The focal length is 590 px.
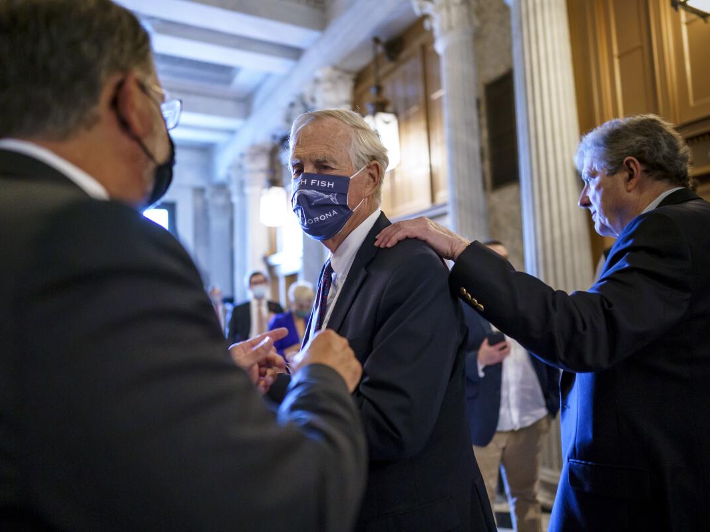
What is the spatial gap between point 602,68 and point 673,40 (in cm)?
58

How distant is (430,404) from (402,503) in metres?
0.25

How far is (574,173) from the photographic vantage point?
4.82 m

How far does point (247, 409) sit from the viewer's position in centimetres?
69

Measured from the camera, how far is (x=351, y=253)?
1802mm

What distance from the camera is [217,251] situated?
15682 mm

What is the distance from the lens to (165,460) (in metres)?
0.62

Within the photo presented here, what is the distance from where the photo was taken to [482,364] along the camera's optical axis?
372 cm

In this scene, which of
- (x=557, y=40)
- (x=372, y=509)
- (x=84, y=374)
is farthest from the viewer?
(x=557, y=40)

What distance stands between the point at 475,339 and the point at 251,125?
34.0 ft

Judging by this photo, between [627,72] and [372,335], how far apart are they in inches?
174

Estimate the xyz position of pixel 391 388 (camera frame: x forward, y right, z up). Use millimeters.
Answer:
(1339, 83, -275)

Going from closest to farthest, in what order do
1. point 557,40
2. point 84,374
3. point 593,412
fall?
point 84,374, point 593,412, point 557,40

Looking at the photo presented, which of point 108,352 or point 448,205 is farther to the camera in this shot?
point 448,205

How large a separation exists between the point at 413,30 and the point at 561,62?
385 centimetres

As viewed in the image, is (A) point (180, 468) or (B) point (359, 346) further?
(B) point (359, 346)

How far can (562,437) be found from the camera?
1827mm

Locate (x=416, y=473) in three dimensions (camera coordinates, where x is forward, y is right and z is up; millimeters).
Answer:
(1420, 146, -497)

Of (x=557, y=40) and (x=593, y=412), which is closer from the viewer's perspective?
(x=593, y=412)

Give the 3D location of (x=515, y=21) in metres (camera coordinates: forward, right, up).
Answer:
(5.33, 1.44, 2.20)

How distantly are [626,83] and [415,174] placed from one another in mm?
3637

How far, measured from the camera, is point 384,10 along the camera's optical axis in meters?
8.14

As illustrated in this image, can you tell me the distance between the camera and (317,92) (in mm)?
9875
